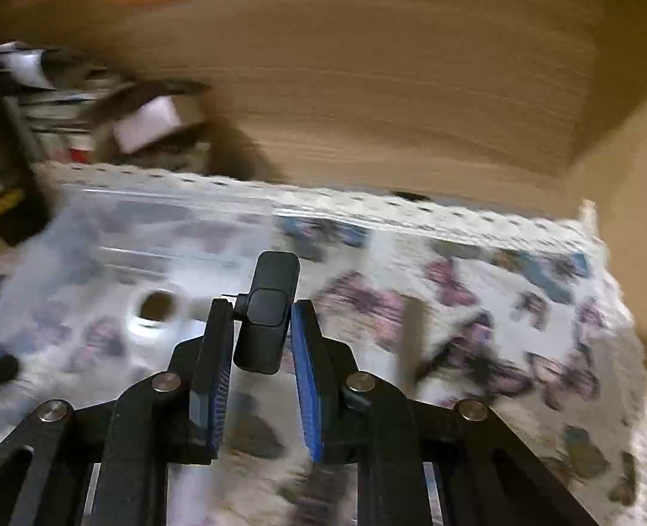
[request] More than 70 centimeters between the camera and the surface at <349, 2>? (yes/no)
[reply] no
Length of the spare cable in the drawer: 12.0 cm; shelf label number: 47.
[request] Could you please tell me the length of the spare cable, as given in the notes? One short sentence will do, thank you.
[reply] The spare cable is 12.0 cm long.
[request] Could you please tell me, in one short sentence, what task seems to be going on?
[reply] A robotic or hand-held gripper seems to be picking up or placing a small object.
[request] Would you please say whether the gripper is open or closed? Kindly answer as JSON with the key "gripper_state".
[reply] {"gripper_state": "open"}
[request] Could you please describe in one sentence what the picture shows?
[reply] The picture shows two black gripper fingers with blue pads near a small black oblong object, above a lace-edged cloth with a butterfly print and a clear plastic container, with a wooden surface behind.
